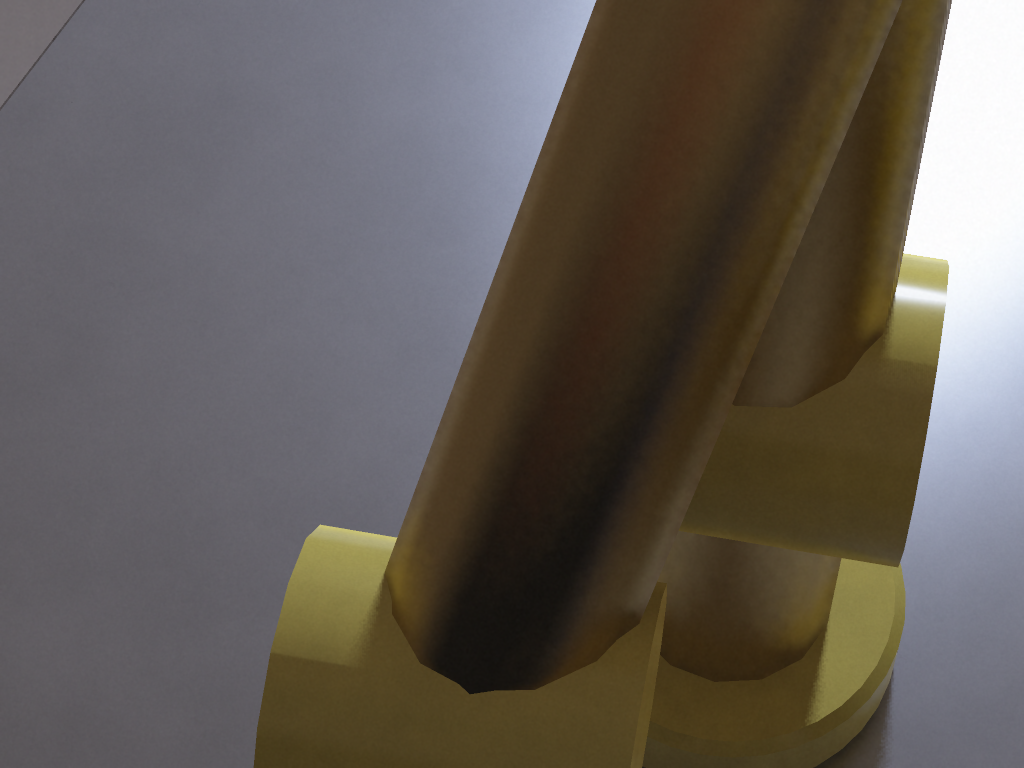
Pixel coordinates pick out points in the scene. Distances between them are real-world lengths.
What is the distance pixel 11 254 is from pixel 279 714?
1.218ft

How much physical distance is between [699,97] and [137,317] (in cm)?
43.0

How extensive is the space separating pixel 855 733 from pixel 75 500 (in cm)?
29.2

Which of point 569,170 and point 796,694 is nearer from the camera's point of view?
point 569,170

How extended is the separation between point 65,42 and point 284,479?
0.721ft

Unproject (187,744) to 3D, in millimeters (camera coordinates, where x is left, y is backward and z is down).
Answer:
(112, -966, 125)

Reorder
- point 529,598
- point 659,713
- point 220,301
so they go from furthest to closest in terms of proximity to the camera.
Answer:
point 220,301 → point 659,713 → point 529,598

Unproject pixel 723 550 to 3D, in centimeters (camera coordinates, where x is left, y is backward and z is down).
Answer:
(-6.5, -85.5, 5.1)

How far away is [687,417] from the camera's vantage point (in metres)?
0.71

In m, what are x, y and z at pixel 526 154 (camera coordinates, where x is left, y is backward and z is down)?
(-0.006, -1.088, -0.089)

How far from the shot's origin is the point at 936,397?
1.03m

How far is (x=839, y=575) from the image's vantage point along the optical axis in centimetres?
95.8

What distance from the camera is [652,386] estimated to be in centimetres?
70.2

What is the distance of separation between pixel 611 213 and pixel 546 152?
31 millimetres

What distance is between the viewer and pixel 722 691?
0.94m

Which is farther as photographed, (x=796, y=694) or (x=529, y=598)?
(x=796, y=694)

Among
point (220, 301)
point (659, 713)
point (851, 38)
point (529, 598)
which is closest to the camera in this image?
point (851, 38)

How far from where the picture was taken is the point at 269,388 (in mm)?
1037

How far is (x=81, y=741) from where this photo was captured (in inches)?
38.08

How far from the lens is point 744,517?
81.0cm

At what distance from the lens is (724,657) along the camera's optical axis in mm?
921

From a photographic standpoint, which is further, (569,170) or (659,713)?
(659,713)

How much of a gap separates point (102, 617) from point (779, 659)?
242 millimetres
